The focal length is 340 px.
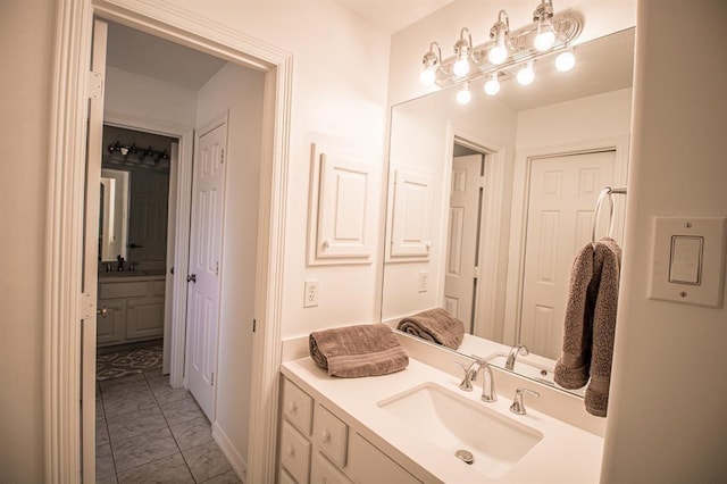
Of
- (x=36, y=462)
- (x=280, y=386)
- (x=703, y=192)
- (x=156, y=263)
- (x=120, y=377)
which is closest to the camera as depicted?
(x=703, y=192)

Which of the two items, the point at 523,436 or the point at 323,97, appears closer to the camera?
the point at 523,436

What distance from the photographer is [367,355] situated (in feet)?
4.70

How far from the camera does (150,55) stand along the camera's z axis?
218 cm

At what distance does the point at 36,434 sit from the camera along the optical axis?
3.34ft

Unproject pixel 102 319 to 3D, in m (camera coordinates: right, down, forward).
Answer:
(-2.56, 0.76, 3.31)

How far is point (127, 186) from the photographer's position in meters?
3.66

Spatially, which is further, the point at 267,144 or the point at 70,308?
the point at 267,144

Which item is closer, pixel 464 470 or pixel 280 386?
pixel 464 470

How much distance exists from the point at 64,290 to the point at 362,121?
4.40 ft

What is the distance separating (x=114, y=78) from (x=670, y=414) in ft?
10.6

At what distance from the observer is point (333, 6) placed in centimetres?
153

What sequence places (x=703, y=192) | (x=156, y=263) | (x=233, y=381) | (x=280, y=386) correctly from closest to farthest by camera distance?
(x=703, y=192) < (x=280, y=386) < (x=233, y=381) < (x=156, y=263)

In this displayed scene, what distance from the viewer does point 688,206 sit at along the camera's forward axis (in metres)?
0.53

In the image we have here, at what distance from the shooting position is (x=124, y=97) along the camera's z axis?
241 cm

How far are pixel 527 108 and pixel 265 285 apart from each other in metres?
1.27

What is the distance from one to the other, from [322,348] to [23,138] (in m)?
1.16

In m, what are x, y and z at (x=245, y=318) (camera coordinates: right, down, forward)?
(-0.65, 0.42, 1.86)

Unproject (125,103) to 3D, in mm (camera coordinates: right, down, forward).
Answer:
(-1702, -987, 2416)

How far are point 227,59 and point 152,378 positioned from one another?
274cm

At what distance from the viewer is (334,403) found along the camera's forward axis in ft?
3.75

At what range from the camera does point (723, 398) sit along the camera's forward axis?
1.62 feet

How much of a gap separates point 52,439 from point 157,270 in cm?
316
